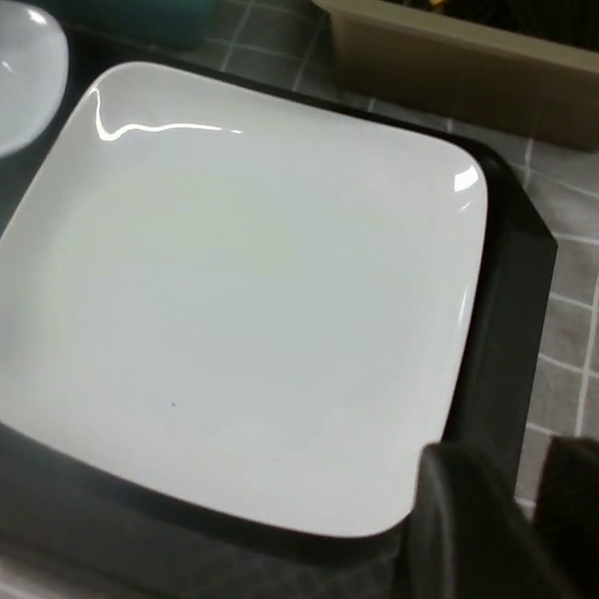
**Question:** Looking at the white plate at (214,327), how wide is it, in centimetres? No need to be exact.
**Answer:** Around 24 cm across.

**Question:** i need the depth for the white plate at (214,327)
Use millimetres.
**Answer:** Its depth is about 426 mm.

